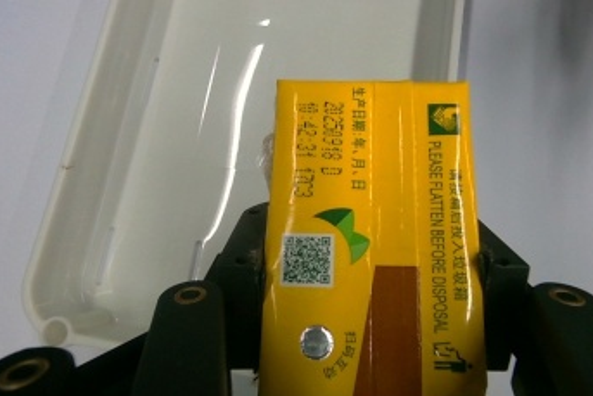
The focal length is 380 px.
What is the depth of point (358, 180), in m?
0.079
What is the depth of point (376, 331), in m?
0.072
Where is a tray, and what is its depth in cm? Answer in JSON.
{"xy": [85, 147], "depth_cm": 21.2}
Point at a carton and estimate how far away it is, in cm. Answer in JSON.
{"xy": [370, 260], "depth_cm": 7.6}
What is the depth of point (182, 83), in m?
0.248
